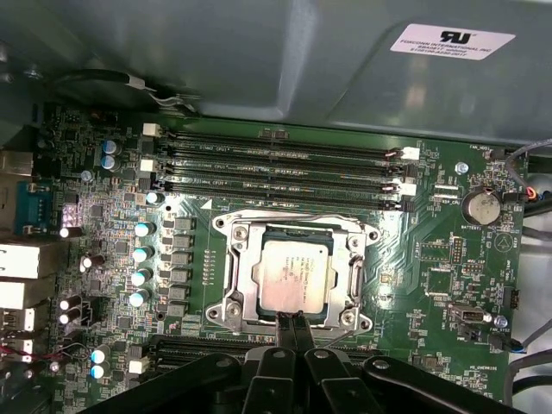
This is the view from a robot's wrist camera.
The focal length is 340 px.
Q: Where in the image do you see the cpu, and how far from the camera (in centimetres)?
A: (293, 274), 20.5 cm
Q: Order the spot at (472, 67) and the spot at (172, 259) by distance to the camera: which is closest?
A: the spot at (472, 67)
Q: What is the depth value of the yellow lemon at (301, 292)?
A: not in the image
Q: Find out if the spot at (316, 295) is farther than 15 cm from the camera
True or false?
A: true
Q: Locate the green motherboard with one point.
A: (431, 276)
